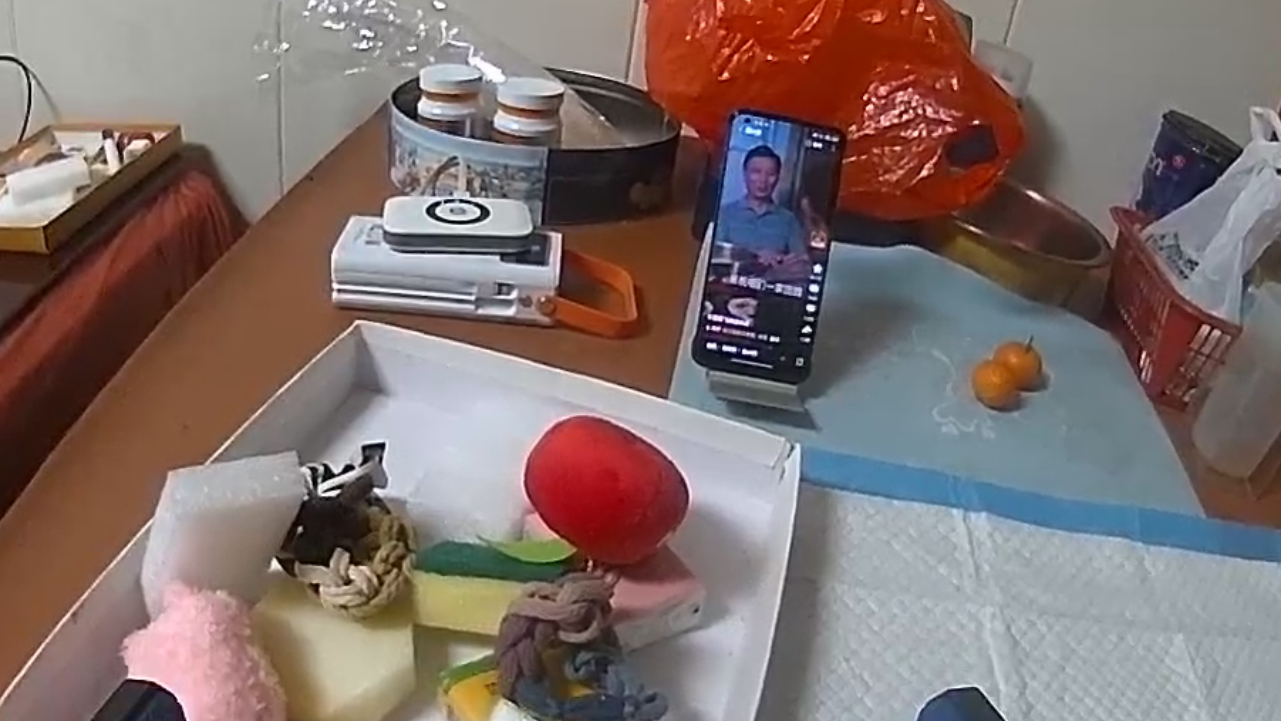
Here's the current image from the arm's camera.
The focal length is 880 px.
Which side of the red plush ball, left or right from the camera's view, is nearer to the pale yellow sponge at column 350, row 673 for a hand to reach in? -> Left.
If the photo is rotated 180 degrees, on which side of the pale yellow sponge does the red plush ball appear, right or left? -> Left.
